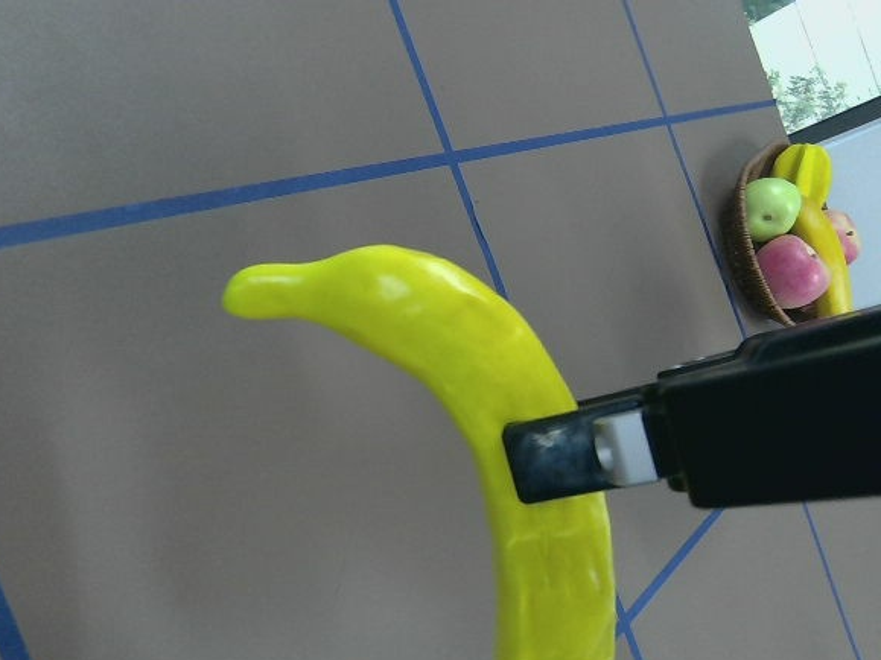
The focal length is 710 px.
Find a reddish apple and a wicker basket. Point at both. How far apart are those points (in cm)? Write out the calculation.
Reddish apple: pixel (795, 272), depth ~ 79.1 cm
Wicker basket: pixel (740, 250), depth ~ 81.9 cm
Gap in the image plane ~ 5.7 cm
Depth gap = 81.9 - 79.1 = 2.8 cm
Total distance = sqrt(gap in the image plane**2 + depth gap**2) = sqrt(5.7**2 + 2.8**2) = 6.4 cm
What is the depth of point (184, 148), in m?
0.399
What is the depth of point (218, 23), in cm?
43.2
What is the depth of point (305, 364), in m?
0.423
